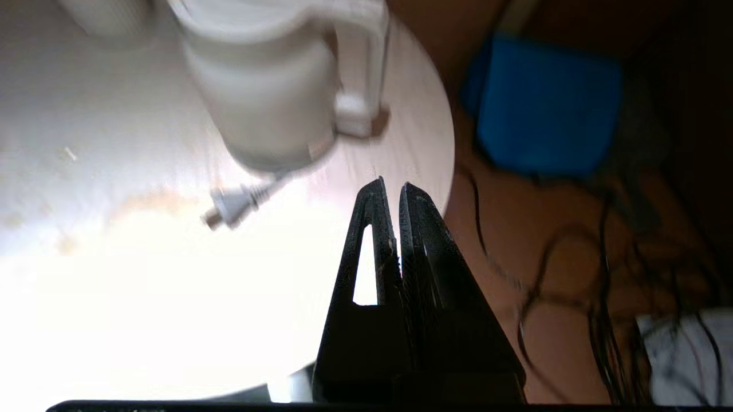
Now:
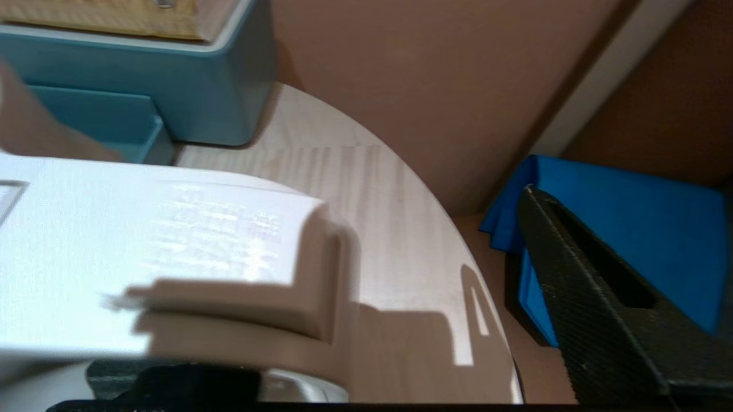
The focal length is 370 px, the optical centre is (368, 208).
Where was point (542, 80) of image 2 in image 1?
out of view
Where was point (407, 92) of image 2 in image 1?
out of view
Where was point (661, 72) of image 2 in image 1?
out of view
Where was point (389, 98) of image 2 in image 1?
out of view
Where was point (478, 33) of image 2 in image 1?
out of view
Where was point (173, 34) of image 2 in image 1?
out of view
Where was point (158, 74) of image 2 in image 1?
out of view
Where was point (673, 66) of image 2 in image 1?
out of view
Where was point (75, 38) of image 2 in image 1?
out of view
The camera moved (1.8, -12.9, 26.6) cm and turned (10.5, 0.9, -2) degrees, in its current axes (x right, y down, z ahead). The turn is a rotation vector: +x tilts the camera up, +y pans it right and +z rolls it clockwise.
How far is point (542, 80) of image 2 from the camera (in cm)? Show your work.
In image 1: out of view, so can't triangulate
Estimated depth: about 47.0 cm
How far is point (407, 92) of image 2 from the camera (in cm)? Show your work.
In image 1: out of view, so can't triangulate
Estimated depth: about 46.3 cm
